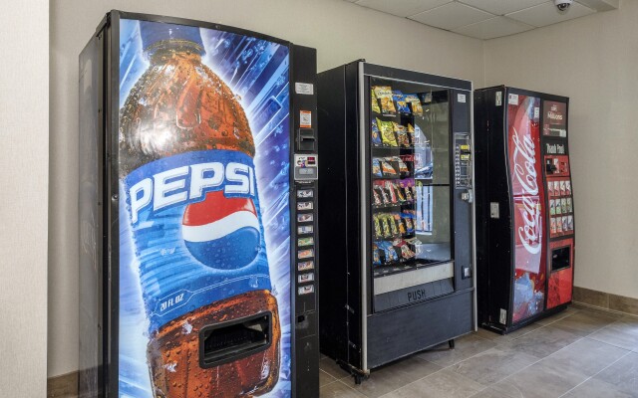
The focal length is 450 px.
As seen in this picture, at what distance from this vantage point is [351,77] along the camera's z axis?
8.59 feet

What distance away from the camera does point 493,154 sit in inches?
134

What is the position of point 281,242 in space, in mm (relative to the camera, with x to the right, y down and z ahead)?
(-170, 197, 2031)

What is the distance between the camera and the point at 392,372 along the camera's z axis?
278 centimetres

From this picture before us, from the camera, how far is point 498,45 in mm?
4516

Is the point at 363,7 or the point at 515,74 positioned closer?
the point at 363,7

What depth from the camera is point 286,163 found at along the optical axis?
6.70ft

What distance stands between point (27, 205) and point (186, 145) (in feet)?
1.95

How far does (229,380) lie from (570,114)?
3.75 meters

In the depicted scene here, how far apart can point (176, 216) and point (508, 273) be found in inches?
102

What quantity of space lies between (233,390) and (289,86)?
135cm

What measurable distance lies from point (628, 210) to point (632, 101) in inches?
34.8

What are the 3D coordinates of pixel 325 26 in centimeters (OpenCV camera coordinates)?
(5, -129, 333)

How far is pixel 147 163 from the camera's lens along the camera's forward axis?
169cm

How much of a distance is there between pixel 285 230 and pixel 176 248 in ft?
1.65

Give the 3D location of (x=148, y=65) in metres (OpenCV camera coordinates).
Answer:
(-0.64, -0.50, 1.68)

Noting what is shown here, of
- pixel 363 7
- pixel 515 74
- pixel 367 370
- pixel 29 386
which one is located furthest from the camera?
pixel 515 74

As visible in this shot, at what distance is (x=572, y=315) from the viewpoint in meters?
3.77

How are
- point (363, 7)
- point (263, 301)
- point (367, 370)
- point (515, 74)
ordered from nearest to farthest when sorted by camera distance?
1. point (263, 301)
2. point (367, 370)
3. point (363, 7)
4. point (515, 74)

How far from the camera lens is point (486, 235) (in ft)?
11.5

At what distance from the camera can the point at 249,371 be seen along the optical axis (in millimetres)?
1924

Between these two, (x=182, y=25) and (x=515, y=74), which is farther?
(x=515, y=74)
